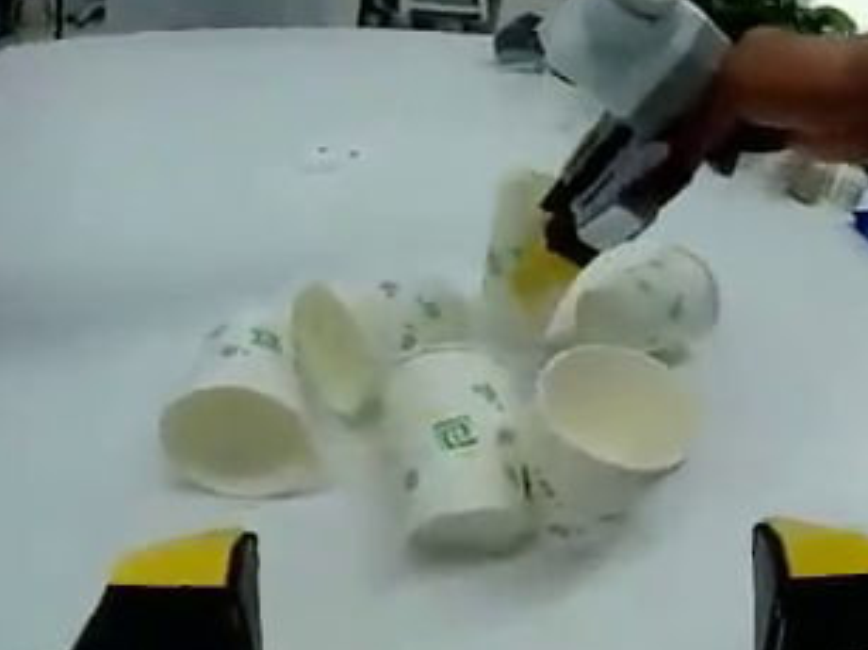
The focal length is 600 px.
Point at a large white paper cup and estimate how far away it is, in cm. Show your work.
Location: (450, 399)
Edges: (395, 460), (516, 444)
Apparent size = sqrt((516 - 395)^2 + (460 - 444)^2) = 122 px
Physical size: about 5.5 cm
Distance = focal length * physical size / apparent size = 600 * 5.5 / 122 = 27.0 cm
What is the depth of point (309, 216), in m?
0.490
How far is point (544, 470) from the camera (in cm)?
24.4
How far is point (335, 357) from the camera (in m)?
0.306
